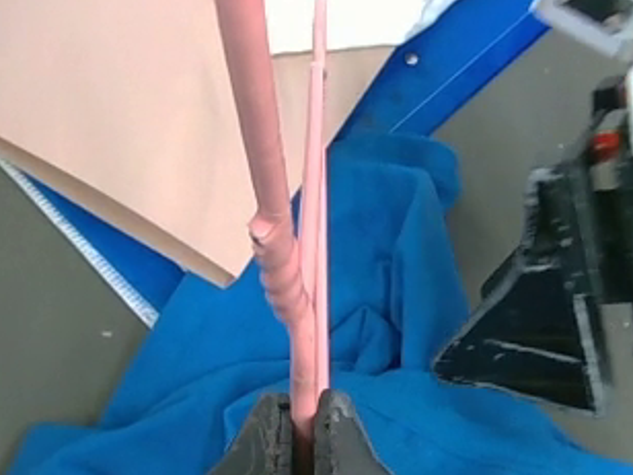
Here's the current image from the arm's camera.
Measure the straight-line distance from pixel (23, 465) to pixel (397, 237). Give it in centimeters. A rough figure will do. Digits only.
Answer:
20
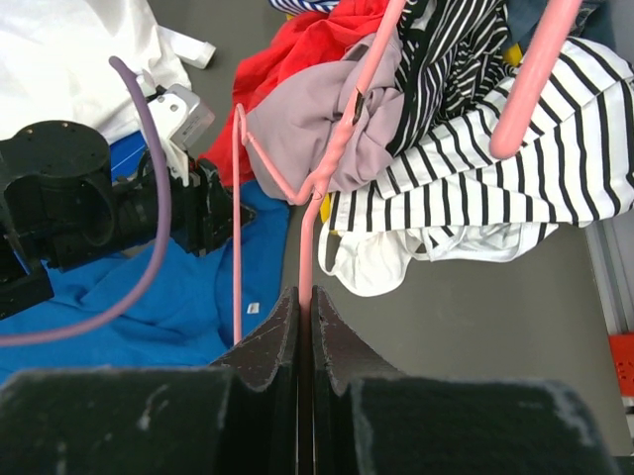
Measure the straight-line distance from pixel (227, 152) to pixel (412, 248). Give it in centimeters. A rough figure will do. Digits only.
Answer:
26
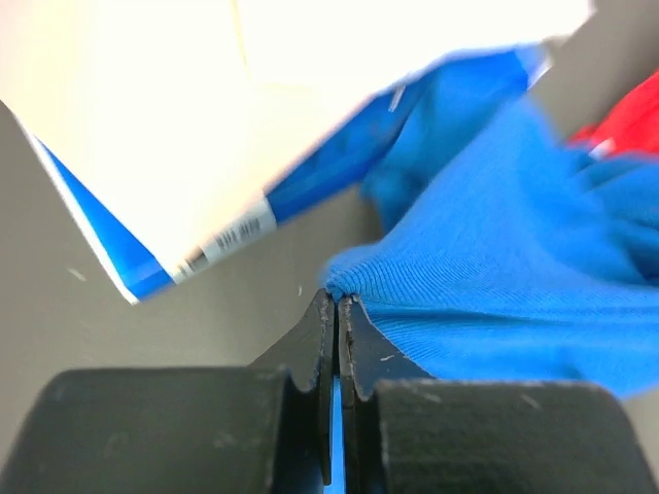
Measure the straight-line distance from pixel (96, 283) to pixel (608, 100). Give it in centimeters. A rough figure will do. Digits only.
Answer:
40
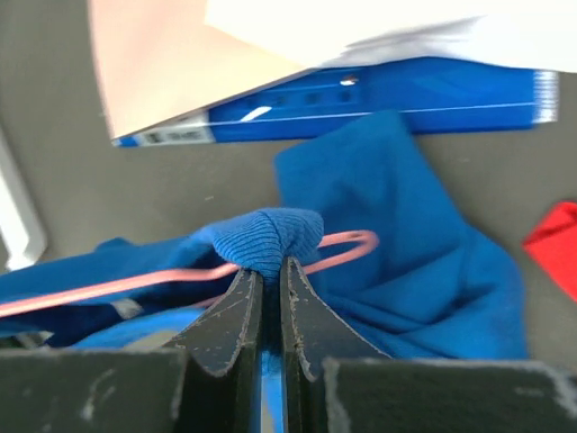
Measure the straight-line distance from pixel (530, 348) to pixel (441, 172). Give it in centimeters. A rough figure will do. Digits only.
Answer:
12
